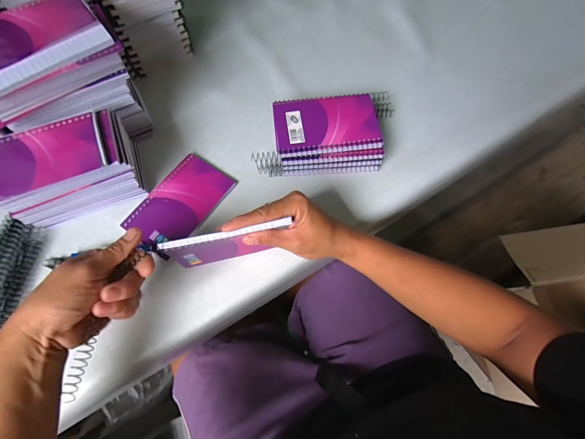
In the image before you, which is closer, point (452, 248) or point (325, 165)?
point (325, 165)

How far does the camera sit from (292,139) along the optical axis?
14.80 inches

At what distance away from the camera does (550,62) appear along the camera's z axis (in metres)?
0.623

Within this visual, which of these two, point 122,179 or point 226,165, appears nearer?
point 122,179

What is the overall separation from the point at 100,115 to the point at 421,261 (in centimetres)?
38.8

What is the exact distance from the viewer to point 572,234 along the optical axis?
29.07 inches

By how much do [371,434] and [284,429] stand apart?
6.64 inches

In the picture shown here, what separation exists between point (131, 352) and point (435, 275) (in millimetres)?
336

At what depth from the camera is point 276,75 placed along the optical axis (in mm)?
468

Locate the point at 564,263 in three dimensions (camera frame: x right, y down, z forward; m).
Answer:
(0.685, 0.110, 0.754)

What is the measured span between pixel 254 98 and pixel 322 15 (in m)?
0.214

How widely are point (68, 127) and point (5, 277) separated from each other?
19.3 cm

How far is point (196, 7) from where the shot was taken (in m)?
0.517

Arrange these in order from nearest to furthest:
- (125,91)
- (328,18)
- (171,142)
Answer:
(125,91) → (171,142) → (328,18)

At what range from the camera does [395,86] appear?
452mm

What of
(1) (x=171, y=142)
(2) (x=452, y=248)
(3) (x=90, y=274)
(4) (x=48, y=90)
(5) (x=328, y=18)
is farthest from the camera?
(2) (x=452, y=248)

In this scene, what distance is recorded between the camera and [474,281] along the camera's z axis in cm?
30.8

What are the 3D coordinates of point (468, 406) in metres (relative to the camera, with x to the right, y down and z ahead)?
(0.145, 0.154, 0.246)

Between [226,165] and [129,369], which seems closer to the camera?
[129,369]

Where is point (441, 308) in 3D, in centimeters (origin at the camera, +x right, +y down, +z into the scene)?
(15.5, 9.3, 31.2)

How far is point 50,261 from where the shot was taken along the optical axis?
1.167ft

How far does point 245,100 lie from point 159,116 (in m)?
0.127

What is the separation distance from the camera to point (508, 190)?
104.1 centimetres
